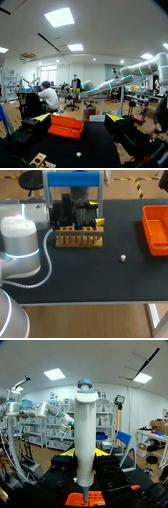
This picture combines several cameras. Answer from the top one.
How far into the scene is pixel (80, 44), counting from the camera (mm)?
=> 2697 mm
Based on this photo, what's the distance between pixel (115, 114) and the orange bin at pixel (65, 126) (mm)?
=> 2077 mm
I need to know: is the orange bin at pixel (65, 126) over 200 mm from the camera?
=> yes
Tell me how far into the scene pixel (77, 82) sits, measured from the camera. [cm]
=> 53.8 cm
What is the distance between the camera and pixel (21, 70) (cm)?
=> 366.3 cm
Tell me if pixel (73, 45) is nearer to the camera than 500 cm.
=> yes
